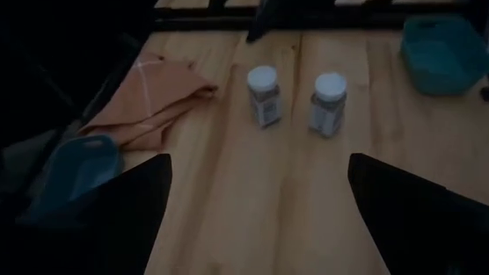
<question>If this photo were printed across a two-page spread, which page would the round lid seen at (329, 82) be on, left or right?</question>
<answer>right</answer>
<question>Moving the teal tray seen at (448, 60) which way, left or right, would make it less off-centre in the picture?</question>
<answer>left</answer>
